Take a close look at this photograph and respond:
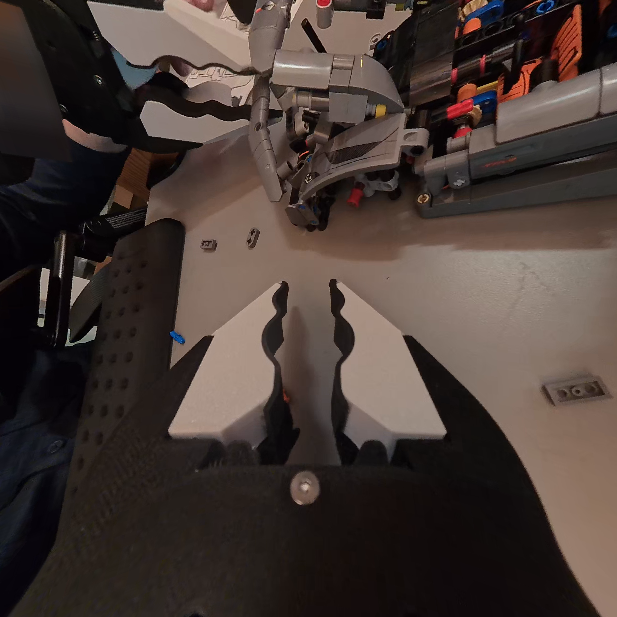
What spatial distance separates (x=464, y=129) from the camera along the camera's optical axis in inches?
4.24

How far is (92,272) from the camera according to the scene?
1.466 m

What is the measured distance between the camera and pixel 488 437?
0.205 ft

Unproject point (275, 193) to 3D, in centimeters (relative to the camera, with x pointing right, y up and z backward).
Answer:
(-2.0, 6.8, -15.3)

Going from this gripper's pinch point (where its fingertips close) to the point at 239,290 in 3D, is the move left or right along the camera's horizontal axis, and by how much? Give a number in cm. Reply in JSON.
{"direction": "left", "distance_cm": 5.4}

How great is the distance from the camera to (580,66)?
0.096 metres

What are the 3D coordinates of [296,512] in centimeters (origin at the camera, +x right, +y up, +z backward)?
(-0.2, -3.6, -4.6)

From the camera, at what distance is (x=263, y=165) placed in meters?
0.152

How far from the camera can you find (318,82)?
0.105 metres

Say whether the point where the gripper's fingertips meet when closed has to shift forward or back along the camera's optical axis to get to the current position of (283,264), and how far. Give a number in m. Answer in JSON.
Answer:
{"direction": "forward", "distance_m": 0.032}

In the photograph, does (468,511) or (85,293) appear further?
(85,293)

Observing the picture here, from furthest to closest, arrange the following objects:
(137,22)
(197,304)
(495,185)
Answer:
(197,304), (137,22), (495,185)

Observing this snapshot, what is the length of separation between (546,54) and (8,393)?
1.205ft

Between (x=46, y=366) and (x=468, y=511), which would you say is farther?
(x=46, y=366)

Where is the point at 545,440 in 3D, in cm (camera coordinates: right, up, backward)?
(9.0, -5.0, -9.9)

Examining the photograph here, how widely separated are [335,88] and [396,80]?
1.57 inches

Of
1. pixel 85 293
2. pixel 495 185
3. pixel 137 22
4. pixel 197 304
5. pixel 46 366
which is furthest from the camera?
pixel 85 293

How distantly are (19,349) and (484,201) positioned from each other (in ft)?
1.070

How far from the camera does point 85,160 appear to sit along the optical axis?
250 millimetres

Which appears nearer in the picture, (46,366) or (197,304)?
(197,304)

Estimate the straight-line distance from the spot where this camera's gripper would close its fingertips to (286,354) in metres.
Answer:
0.049

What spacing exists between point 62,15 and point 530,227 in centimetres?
26.3

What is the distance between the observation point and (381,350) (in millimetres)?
88

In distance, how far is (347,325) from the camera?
10.0 cm

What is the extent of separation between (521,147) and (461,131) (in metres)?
0.027

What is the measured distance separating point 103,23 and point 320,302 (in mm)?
198

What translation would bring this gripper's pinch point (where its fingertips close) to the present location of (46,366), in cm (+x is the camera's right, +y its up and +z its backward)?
(-28.9, -7.8, -13.2)
